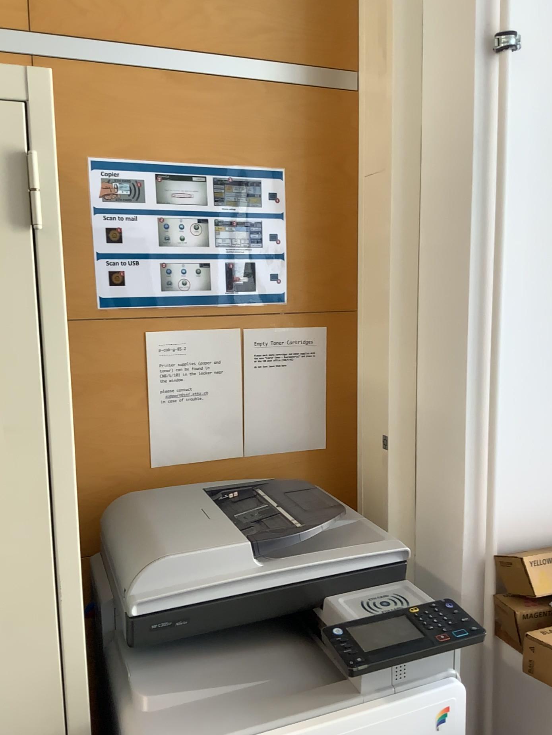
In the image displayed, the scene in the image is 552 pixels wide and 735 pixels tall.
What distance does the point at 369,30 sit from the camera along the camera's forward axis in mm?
1246

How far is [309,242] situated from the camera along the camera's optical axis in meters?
1.46

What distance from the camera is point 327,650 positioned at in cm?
100

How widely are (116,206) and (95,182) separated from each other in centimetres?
6

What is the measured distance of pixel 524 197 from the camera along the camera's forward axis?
1185 mm

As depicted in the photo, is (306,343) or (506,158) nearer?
(506,158)

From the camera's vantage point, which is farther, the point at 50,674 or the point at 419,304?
the point at 419,304

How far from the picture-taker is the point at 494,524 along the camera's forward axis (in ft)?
4.14

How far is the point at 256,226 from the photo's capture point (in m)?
1.41

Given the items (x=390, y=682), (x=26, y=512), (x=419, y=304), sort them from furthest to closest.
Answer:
(x=419, y=304), (x=390, y=682), (x=26, y=512)

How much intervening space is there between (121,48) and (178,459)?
85 cm

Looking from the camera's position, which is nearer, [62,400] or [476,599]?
[62,400]

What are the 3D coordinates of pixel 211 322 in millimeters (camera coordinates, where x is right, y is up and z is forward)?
(-142, 99, 1393)

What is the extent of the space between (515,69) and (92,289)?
35.6 inches

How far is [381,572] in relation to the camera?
3.58ft

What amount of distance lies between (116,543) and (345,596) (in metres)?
0.39

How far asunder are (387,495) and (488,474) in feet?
0.76

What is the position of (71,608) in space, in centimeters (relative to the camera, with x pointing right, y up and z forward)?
(-27, -32, 84)

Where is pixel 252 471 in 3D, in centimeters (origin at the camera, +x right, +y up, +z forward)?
(-5, -24, 147)

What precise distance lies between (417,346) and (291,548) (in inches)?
19.8

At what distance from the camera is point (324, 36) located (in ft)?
4.63

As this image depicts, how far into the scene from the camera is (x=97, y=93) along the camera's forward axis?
1.24 meters

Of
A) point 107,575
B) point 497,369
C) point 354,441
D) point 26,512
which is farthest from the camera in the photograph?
point 354,441
